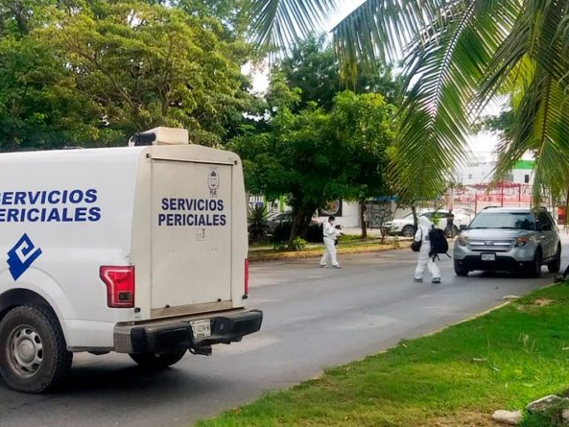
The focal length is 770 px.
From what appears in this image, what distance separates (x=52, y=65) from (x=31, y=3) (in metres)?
2.67

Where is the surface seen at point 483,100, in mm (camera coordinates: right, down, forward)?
(1548, -884, 6090)

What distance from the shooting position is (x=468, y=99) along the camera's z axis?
21.6ft

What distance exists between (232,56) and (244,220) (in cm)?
1428

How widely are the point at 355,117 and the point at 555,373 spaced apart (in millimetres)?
17276

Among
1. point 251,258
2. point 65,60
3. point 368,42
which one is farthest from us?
point 251,258

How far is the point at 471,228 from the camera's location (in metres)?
19.2

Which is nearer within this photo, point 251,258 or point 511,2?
point 511,2

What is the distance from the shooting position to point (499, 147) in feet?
26.0

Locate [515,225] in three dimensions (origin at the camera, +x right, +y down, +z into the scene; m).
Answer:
(5.61, 0.30, 18.99)

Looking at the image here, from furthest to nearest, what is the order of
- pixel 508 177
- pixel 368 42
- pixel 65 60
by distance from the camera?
pixel 65 60, pixel 508 177, pixel 368 42

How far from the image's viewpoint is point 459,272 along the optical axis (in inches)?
751

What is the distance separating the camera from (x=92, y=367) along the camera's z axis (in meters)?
8.21

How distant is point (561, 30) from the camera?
5.31 meters

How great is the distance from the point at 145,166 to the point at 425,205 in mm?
2862

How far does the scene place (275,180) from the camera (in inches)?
956

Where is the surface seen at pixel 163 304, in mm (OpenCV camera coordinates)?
(-1063, 802, 6741)

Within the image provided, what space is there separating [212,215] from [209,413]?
1.92m

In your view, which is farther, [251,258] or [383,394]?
[251,258]

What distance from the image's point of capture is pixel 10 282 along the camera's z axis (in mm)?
6900

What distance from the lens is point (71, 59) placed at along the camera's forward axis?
18.1 m

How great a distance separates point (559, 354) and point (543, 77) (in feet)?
11.1

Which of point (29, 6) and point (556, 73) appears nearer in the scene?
point (556, 73)
